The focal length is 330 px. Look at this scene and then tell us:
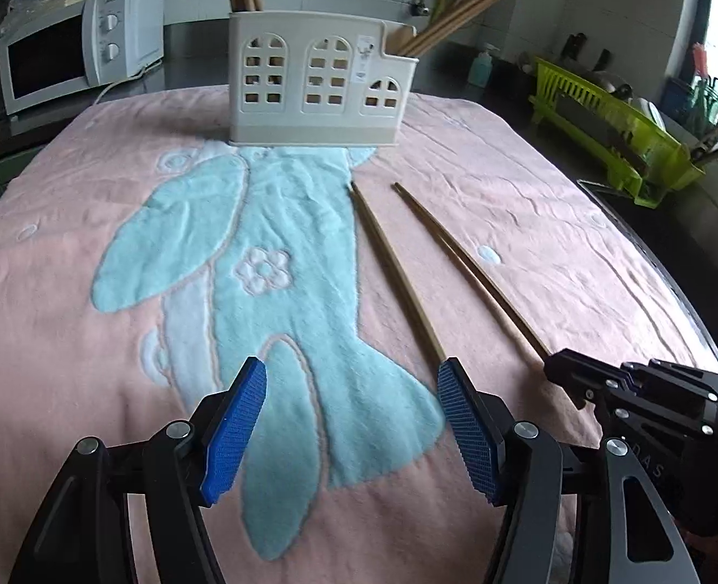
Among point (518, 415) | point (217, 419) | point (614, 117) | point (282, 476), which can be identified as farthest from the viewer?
point (614, 117)

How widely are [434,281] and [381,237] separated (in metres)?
0.053

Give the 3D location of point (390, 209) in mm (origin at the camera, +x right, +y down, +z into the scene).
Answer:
(27, -69, 272)

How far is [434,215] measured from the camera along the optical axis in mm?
276

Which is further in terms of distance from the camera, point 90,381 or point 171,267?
point 171,267

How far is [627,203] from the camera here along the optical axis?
0.501m

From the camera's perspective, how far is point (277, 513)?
11.8cm

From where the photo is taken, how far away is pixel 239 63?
24.8cm

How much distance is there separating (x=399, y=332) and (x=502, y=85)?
1116mm

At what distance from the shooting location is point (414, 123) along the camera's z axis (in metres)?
0.431

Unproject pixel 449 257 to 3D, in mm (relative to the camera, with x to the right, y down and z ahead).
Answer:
(68, -26, 243)

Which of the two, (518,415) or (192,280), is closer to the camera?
(518,415)

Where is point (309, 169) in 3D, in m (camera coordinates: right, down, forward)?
(-0.046, -0.112, 0.292)

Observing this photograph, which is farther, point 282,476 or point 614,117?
point 614,117

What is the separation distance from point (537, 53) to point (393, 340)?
50.46 inches

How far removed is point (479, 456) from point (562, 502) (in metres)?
0.125

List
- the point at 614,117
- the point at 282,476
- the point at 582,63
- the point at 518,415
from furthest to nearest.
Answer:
the point at 582,63 → the point at 614,117 → the point at 518,415 → the point at 282,476

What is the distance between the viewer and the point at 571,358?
0.163m

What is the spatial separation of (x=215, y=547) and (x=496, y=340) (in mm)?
193

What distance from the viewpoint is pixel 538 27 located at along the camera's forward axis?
0.774 metres

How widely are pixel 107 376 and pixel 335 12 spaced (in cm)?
115.5

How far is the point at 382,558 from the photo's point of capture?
0.360ft

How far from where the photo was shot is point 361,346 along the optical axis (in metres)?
0.183
